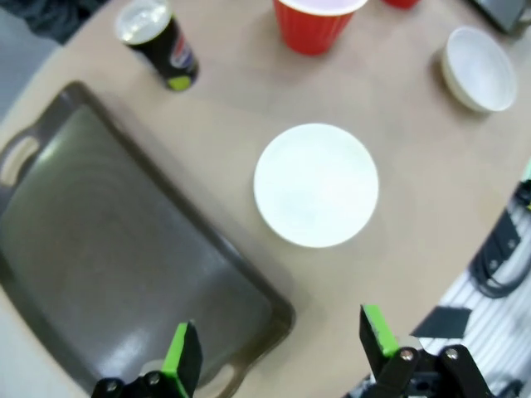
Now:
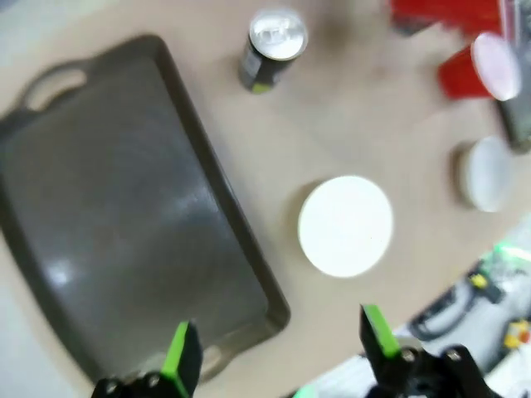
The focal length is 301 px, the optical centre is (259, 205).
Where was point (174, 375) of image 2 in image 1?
on the gripper
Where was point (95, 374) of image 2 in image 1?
out of view
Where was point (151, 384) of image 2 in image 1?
on the gripper
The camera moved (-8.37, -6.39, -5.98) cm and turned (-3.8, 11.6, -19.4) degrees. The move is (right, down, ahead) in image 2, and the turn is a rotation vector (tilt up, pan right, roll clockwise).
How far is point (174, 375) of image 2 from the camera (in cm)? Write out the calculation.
In image 1: it moves with the camera, so can't triangulate
Depth ≈ 9.3 cm
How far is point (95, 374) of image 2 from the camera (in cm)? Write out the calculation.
In image 1: out of view, so can't triangulate
Depth ≈ 31.2 cm
